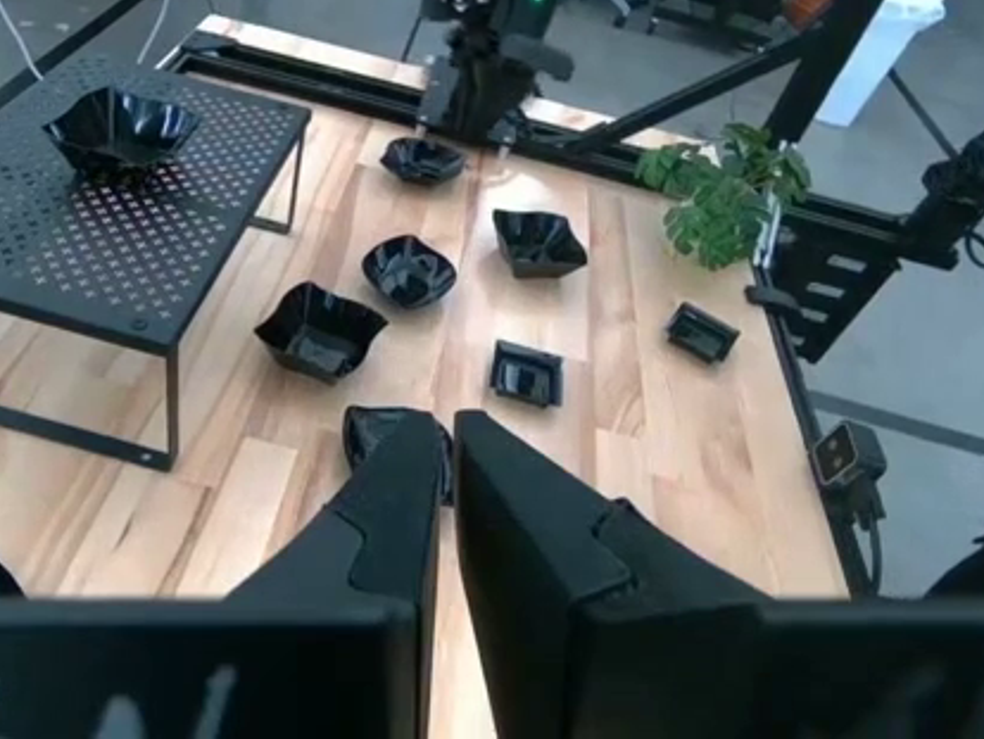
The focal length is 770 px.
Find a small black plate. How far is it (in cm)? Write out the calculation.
Location: (524, 369)
Opposite edges: (493, 365), (561, 384)
Apparent size = sqrt((561 - 493)^2 + (384 - 365)^2) = 71 px
True size: about 6.1 cm
Depth = focal length * true size / apparent size = 770 * 6.1 / 71 = 66.2 cm
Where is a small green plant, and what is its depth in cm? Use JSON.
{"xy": [730, 188], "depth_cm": 81.3}
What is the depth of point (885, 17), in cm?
306.2
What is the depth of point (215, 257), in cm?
50.5
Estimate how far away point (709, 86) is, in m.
0.873
